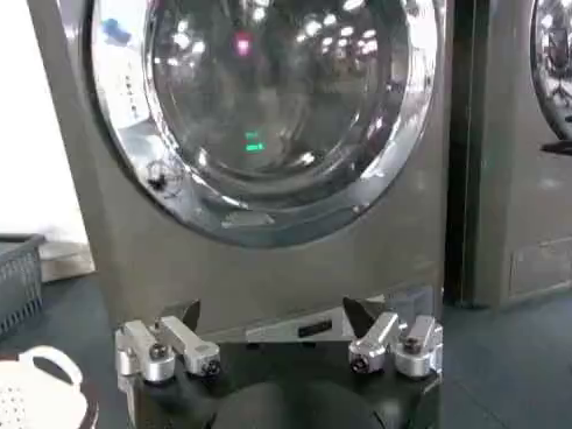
1. Let me know the depth of the surface at (283,275). No need to be exact. Answer in a sentence.
From the lens, the surface at (283,275) is about 707 millimetres away.
2. How far is the surface at (388,253) from the surface at (472,75)? No need to be exact. Answer in a sentence.
From the surface at (388,253) to the surface at (472,75) it is 377 millimetres.
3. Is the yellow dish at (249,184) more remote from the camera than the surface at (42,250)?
I can't see the yellow dish here.
4. Do you have the dryer door in sight?
Yes.
